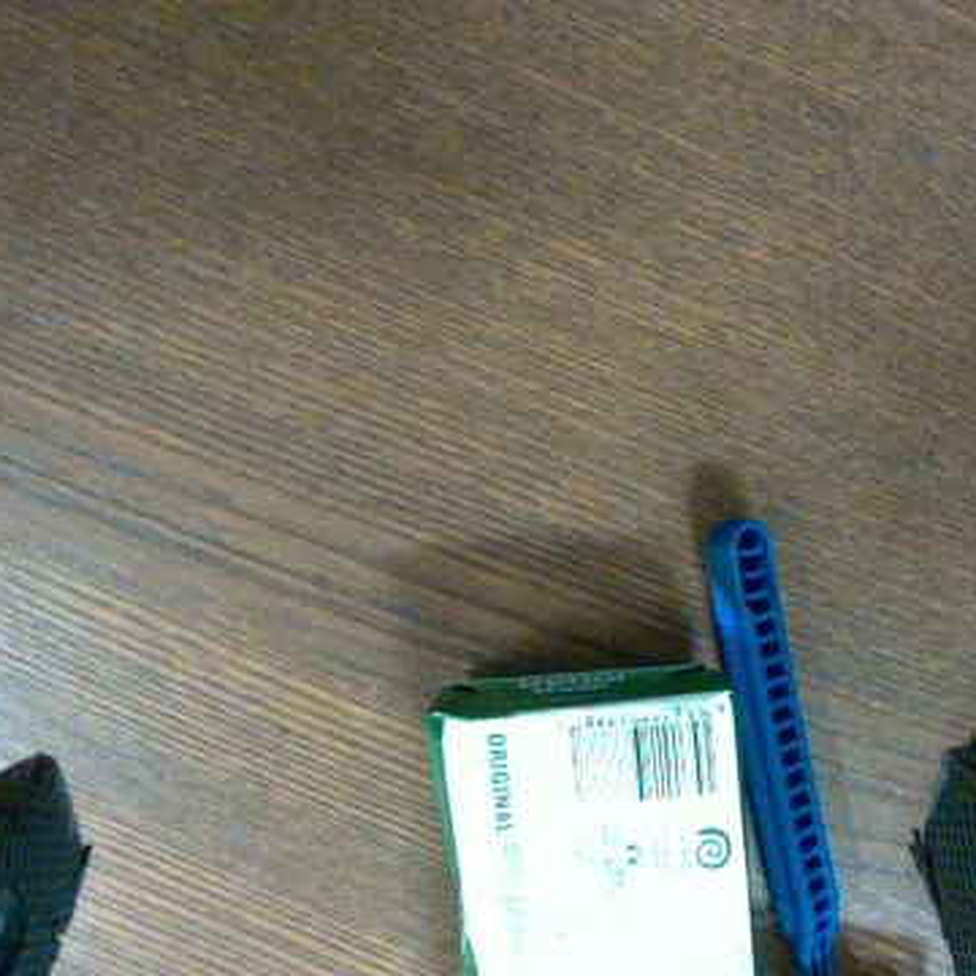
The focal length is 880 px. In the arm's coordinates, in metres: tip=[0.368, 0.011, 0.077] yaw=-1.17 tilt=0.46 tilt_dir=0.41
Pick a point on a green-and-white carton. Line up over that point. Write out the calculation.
Green-and-white carton: pixel (589, 776)
Where the gripper would land: (505, 662)
Error right in the image ≈ 0.015 m
Error up in the image ≈ -0.016 m
Image right, in the arm's axes = (cos(yaw), sin(yaw)) = (cos(-1.17), sin(-1.17)) = (0.390, -0.921)
Image up, in the arm's axes = (-sin(yaw), cos(yaw)) = (0.921, 0.390)
Move = error right × image right + error up × image up = 0.015 × (0.390, -0.921) + (-0.016) × (0.921, 0.390) = (-0.009, -0.020) m
Target = tip + move = (0.368, 0.011) + (-0.009, -0.020) = (0.359, -0.009) m
Length of the move = √((-0.009)² + (-0.020)²) = 0.022 m
Lined up before moving (within 0.02 m)? 0.022 ≥ 0.02, so no
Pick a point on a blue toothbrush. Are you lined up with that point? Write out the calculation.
Blue toothbrush: pixel (738, 546)
Where the gripper would land: (505, 662)
Error right in the image ≈ 0.046 m
Error up in the image ≈ 0.024 m
Image right, in the arm's axes = (cos(yaw), sin(yaw)) = (cos(-1.17), sin(-1.17)) = (0.390, -0.921)
Image up, in the arm's axes = (-sin(yaw), cos(yaw)) = (0.921, 0.390)
Move = error right × image right + error up × image up = 0.046 × (0.390, -0.921) + 0.024 × (0.921, 0.390) = (0.040, -0.033) m
Target = tip + move = (0.368, 0.011) + (0.040, -0.033) = (0.408, -0.022) m
Length of the move = √(0.040² + (-0.033)²) = 0.052 m
Lined up (within 0.02 m)? 0.052 ≥ 0.02, so no
